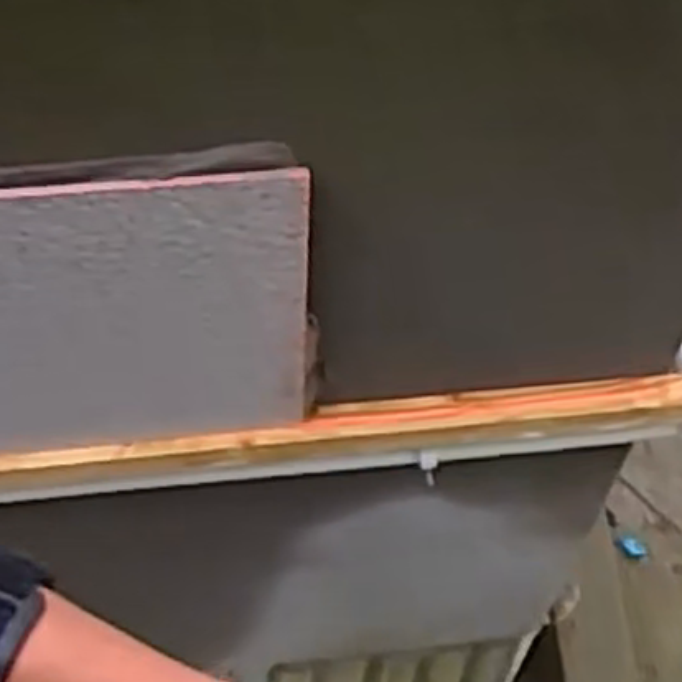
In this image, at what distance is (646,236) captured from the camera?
83.8cm

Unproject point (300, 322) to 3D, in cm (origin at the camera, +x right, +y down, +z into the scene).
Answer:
(-2.8, -1.4, 84.9)

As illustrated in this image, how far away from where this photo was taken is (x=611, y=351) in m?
0.976

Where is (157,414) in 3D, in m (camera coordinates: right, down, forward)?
(-0.140, 0.055, 0.923)

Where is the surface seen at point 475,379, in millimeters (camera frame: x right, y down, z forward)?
(110, 31, 988)

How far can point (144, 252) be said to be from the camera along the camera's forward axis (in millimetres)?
769

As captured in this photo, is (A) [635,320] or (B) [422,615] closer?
(A) [635,320]

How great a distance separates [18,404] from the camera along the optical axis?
882 mm

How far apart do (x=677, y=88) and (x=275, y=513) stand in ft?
1.710

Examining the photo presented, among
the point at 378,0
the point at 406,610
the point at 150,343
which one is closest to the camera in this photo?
the point at 378,0

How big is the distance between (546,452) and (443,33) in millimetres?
490

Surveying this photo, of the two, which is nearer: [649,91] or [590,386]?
[649,91]

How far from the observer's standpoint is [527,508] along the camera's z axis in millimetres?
1173

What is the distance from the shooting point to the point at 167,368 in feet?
2.872

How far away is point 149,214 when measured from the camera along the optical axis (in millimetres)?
738

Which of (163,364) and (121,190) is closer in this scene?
(121,190)

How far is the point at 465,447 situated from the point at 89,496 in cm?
31.5

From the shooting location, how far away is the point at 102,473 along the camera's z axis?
97.2 cm

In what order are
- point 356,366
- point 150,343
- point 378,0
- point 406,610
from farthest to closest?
point 406,610 > point 356,366 > point 150,343 > point 378,0

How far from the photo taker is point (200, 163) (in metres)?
0.721

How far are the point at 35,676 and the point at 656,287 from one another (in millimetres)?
596

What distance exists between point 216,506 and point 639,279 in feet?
1.338

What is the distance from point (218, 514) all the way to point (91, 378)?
0.221 metres
